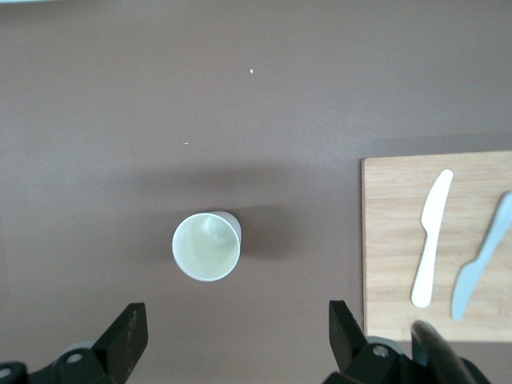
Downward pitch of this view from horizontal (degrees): 82
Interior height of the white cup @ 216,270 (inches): 3.0
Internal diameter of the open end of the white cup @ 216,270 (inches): 2.7
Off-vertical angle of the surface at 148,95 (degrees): 90
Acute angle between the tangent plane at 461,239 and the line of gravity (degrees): 89
